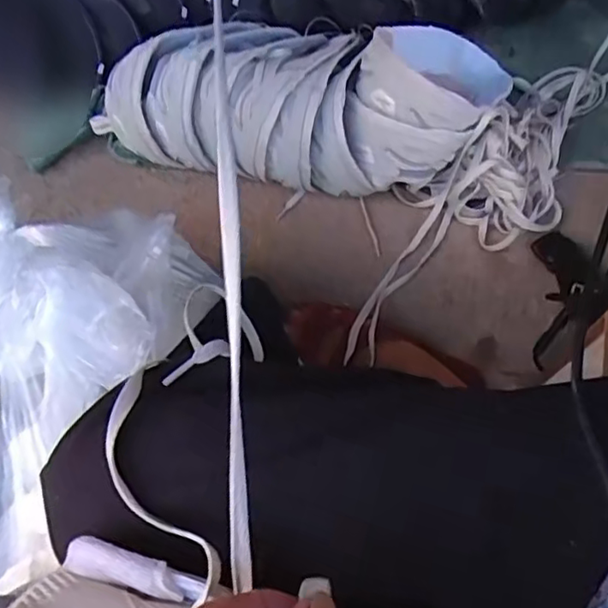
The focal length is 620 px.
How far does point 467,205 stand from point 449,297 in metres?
0.105

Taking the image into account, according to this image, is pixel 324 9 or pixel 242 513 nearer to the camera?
pixel 242 513

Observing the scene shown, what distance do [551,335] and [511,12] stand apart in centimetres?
38.9

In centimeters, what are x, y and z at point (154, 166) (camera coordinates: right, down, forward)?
(-17.2, -15.9, 71.5)

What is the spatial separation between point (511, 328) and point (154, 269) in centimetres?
37.1

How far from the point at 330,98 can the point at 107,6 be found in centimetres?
30.8

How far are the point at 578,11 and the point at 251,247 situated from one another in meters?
0.479

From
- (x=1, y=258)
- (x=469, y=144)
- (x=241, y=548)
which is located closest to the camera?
(x=241, y=548)

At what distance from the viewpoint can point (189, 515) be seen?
0.247 m

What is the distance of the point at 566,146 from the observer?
67.9cm

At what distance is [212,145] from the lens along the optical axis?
25.22 inches

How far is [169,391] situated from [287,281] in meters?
0.365

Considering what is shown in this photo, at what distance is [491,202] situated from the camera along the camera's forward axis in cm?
65.1

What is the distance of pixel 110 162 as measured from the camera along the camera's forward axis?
28.56 inches

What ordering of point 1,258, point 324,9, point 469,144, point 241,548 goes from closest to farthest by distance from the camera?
point 241,548, point 1,258, point 469,144, point 324,9

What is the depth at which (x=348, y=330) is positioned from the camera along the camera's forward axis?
59.6cm

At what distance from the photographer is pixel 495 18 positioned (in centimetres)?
71.1

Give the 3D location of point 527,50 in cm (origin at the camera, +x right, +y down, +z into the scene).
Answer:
(27.4, -31.1, 75.9)

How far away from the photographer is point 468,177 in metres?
0.631

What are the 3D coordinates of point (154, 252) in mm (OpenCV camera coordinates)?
(-104, -36, 430)

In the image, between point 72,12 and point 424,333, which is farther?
point 72,12

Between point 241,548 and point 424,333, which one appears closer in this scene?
point 241,548

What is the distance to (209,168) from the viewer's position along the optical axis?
2.202ft
